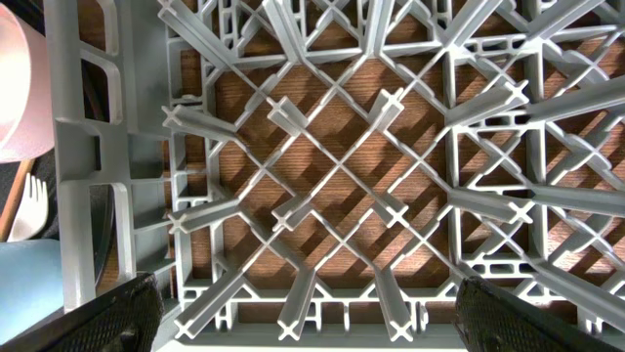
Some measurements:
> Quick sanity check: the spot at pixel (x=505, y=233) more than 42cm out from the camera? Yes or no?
no
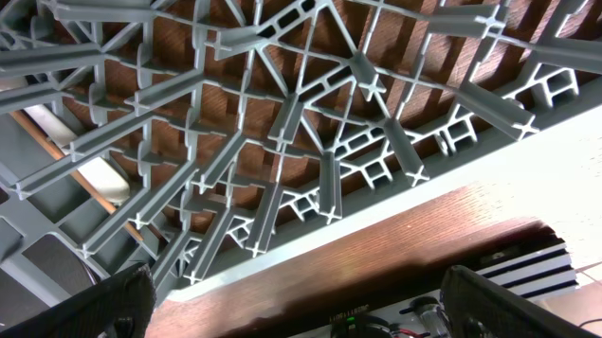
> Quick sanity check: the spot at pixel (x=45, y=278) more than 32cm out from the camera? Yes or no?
no
